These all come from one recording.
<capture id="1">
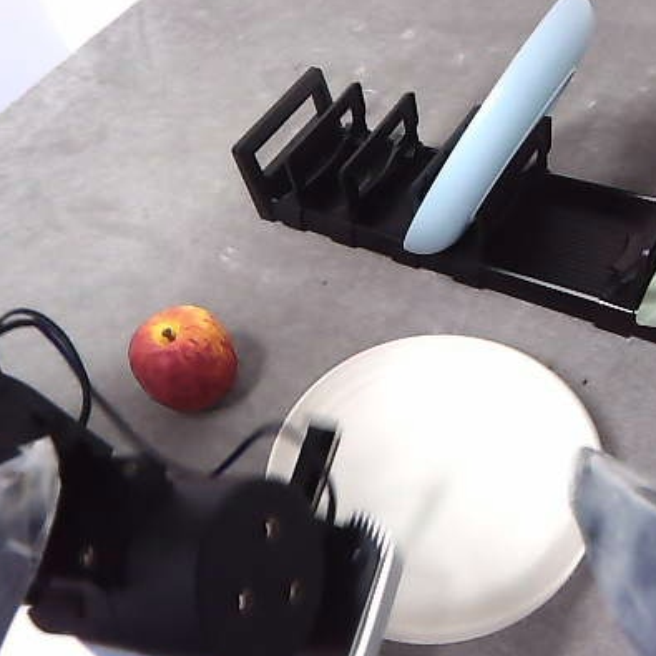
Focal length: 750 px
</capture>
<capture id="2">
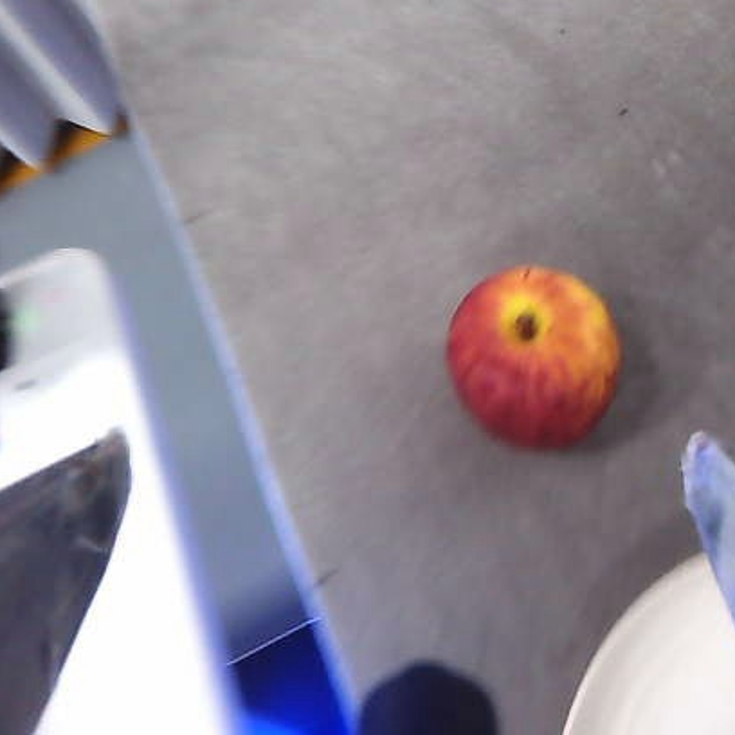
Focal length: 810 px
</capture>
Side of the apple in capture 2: right.
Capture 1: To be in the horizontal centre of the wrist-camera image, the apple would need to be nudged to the right.
